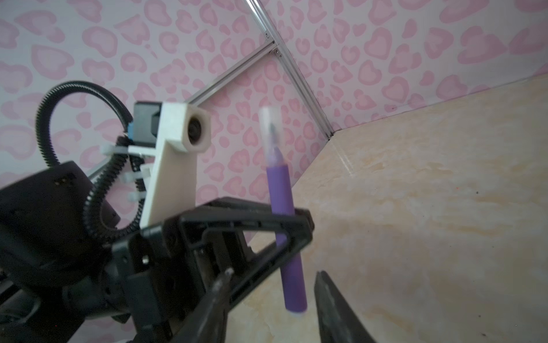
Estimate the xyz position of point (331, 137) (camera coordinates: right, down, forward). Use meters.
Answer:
(0.226, -0.123, 0.763)

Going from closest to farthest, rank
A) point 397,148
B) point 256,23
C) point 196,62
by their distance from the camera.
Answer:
point 397,148, point 196,62, point 256,23

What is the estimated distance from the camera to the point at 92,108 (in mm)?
480

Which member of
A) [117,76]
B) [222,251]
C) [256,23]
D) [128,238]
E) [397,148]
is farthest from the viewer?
[256,23]

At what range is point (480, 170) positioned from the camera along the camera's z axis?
0.30 meters

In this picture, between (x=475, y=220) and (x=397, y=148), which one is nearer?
(x=475, y=220)

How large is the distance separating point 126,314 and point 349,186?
1.472 ft

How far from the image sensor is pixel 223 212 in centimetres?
12.6

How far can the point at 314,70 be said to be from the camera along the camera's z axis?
715 mm

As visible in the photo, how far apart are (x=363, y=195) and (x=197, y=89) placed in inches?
21.60

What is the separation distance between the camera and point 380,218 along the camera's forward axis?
1.162 ft

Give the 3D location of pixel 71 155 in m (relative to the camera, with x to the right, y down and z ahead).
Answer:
(-0.484, -0.036, 0.456)

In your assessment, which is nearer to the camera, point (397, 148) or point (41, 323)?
point (41, 323)

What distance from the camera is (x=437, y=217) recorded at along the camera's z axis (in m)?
0.29

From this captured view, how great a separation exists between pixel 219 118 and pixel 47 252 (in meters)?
0.55

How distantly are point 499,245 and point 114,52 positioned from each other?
0.82 m

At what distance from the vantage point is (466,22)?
1.343 ft

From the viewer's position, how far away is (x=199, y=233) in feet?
0.41

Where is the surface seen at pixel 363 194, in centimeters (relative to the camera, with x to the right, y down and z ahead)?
(19.4, 4.7, 42.3)

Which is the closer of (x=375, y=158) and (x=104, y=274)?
(x=104, y=274)

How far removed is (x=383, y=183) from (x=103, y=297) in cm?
45.2

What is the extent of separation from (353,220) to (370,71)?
0.45m

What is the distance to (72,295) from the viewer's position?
0.491 feet
